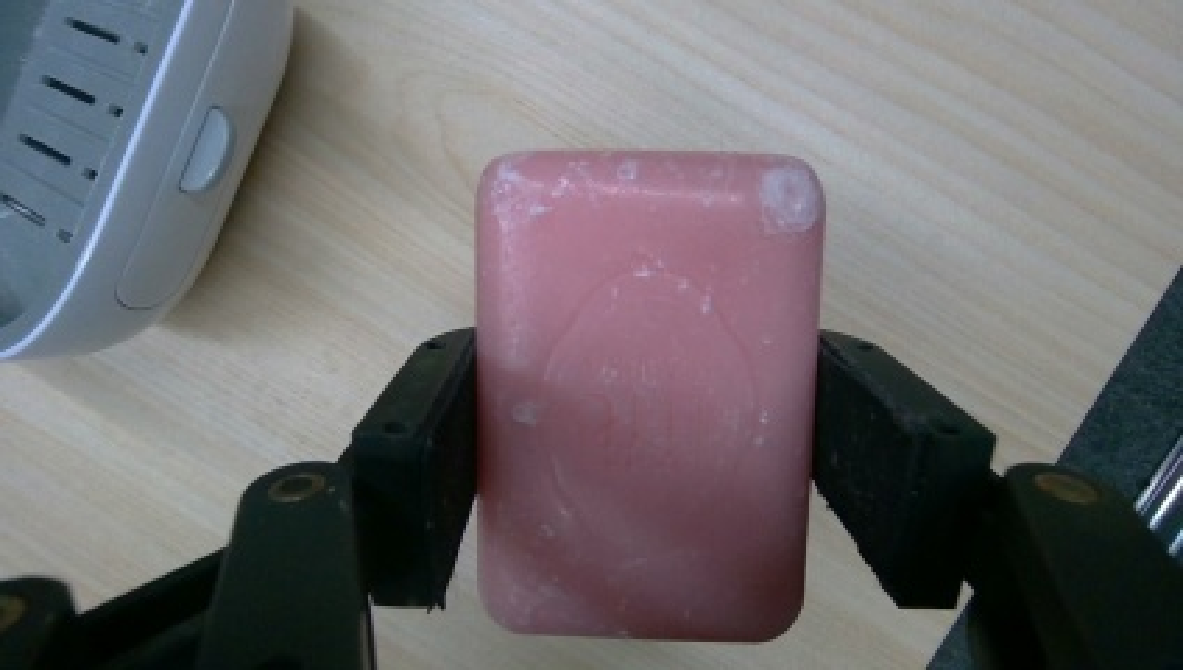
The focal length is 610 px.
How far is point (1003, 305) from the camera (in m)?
0.176
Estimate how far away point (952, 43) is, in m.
0.174
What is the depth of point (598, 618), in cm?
9.0
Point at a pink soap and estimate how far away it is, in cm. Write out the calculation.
Location: (643, 400)
Edge pixels: (478, 396), (813, 396)
Apparent size = 813 - 478 = 335 px
Physical size ≈ 4.9 cm
Distance = focal length × physical size / apparent size = 610 × 4.9 / 335 = 8.9 cm
